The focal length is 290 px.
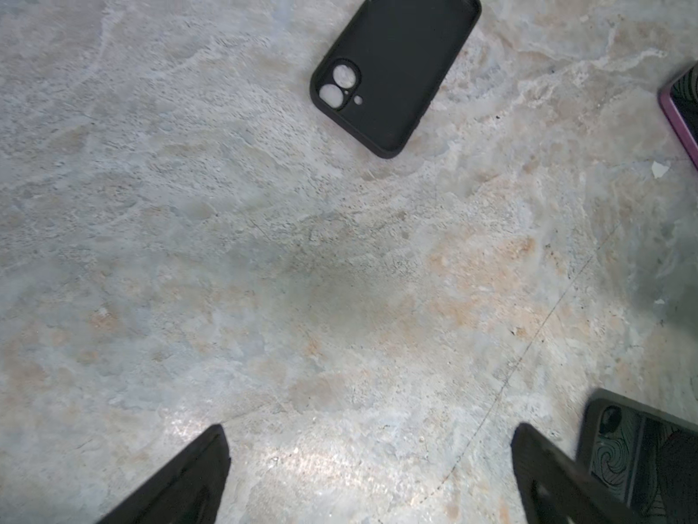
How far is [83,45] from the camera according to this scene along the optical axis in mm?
188

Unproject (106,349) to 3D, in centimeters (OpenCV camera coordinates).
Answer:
(-13.4, 4.5, 17.1)

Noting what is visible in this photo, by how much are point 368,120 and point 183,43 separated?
125 millimetres

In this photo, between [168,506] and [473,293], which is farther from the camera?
[473,293]

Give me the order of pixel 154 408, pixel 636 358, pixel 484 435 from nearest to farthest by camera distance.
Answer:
pixel 154 408
pixel 484 435
pixel 636 358

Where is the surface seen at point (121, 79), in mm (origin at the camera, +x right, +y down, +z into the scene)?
(-136, -103, 189)

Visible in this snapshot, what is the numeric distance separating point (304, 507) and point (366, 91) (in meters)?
0.256

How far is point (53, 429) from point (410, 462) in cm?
20.2

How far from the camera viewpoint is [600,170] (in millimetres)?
239

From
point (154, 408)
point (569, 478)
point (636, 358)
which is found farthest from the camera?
point (636, 358)

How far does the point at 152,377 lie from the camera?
17.3cm

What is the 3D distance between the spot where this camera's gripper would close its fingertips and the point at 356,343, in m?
0.099

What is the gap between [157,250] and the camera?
7.12 inches

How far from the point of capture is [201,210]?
7.37 inches

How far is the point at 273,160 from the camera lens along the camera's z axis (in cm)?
19.7

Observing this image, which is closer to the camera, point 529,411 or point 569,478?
point 569,478

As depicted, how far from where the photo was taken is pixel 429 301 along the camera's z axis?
0.664ft

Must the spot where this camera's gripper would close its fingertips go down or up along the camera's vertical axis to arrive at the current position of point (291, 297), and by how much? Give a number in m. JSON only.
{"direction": "up", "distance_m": 0.032}

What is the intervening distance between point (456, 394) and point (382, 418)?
0.055 m

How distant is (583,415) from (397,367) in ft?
0.513

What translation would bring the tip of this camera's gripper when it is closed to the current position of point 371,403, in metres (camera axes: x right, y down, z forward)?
(0.009, 0.033, 0.096)

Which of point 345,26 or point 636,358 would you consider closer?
point 345,26

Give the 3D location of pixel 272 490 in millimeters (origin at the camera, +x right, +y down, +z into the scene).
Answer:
(-45, 127, 175)

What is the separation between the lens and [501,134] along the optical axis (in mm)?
227

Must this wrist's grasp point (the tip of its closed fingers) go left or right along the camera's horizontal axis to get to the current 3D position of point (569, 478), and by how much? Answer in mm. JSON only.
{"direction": "right", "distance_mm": 46}

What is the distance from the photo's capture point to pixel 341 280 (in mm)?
195
